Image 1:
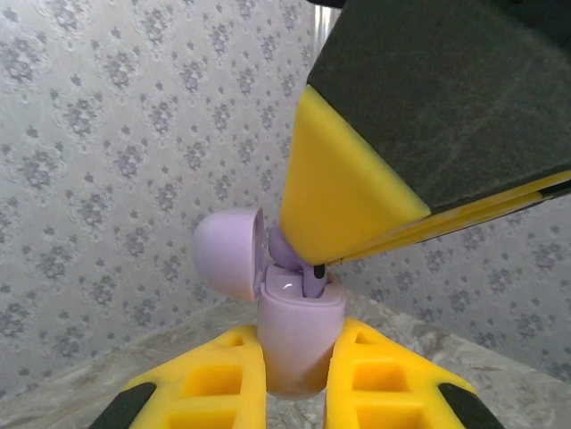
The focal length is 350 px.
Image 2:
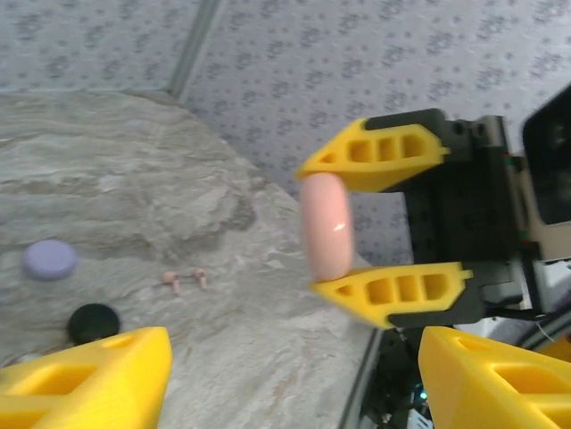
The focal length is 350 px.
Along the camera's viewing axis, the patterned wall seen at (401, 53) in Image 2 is 27.5 inches out.
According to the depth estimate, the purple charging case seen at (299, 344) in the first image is 2.9 inches from the camera.
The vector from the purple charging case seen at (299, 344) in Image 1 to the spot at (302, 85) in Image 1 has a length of 30.3 inches.
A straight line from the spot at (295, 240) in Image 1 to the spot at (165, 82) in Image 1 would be 21.7 inches long.
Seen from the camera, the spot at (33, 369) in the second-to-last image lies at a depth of 19.4 inches.
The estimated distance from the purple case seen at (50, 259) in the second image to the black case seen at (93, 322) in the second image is 3.6 inches.
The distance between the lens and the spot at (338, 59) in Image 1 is 2.6 inches.
